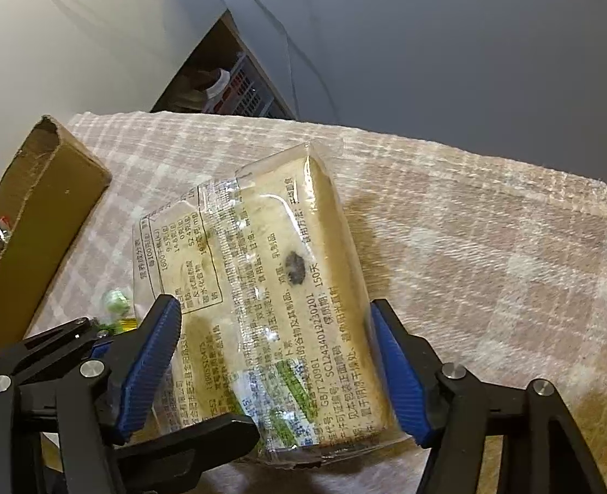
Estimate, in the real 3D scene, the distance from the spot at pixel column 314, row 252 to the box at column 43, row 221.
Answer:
25.7 centimeters.
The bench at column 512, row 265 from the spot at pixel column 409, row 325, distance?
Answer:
5.3 centimeters.
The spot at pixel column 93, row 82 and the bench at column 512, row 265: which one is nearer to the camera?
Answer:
The bench at column 512, row 265.
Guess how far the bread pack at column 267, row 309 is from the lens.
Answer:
10.8 centimeters.
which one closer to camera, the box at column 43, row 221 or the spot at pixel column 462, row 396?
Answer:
The spot at pixel column 462, row 396.
